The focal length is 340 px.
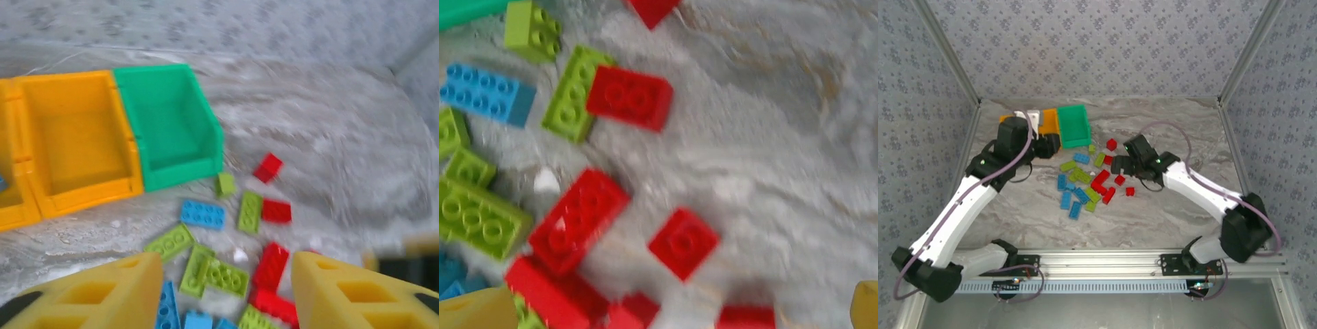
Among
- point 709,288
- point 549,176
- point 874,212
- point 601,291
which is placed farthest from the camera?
point 549,176

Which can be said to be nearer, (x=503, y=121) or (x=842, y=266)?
(x=842, y=266)

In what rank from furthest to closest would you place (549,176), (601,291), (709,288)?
(549,176)
(601,291)
(709,288)

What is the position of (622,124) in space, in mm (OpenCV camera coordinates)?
(-25, -27, 238)

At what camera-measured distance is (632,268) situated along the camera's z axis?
225 millimetres

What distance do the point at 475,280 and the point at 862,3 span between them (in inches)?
12.41

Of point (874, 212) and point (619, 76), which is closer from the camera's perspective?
point (874, 212)

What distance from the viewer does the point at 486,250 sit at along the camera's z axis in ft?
0.764

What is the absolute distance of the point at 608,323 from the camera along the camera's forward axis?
19.3 cm

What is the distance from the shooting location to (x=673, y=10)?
236 millimetres

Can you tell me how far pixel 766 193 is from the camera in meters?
0.205

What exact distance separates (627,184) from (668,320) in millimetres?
91

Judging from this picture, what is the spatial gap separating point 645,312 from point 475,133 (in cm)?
19.0

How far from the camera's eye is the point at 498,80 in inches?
9.83

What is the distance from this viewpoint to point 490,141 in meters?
0.270

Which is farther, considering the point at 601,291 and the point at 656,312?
the point at 601,291

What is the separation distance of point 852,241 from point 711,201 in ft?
0.278

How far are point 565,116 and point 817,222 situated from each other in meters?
0.178

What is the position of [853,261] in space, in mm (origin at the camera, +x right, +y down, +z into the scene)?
(111, 55, 187)

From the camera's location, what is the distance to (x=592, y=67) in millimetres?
237

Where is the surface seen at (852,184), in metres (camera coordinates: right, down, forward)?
(0.112, 0.012, 0.191)

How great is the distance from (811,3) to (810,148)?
0.092 metres

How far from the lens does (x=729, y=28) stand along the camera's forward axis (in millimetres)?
223
